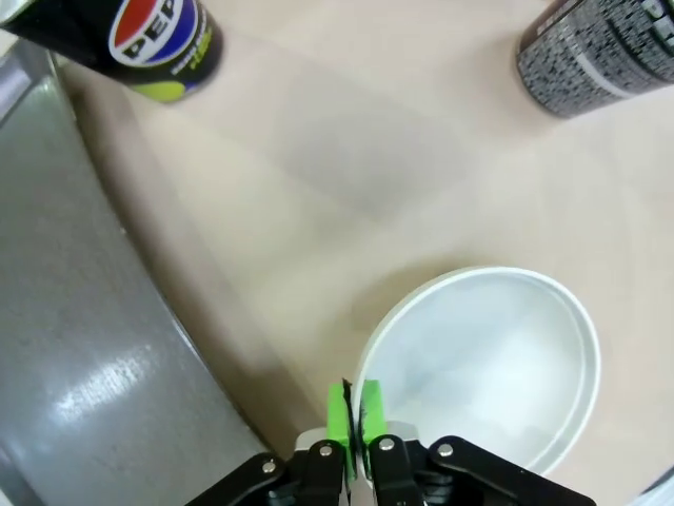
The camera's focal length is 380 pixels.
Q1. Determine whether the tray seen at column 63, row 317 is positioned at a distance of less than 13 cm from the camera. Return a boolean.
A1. False

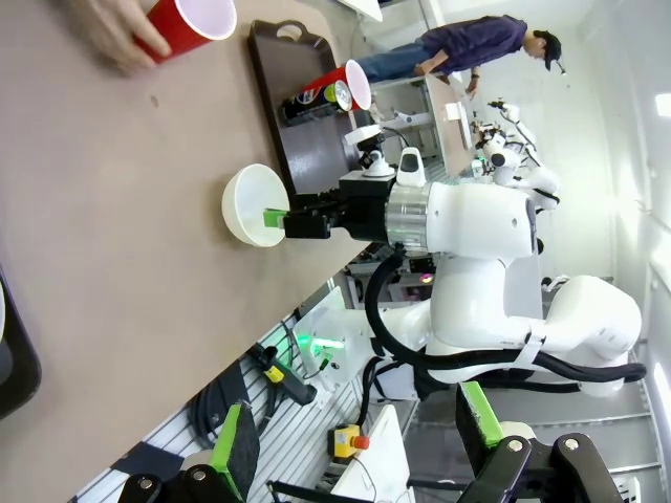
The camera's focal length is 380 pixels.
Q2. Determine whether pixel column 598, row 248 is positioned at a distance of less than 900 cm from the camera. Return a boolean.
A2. True

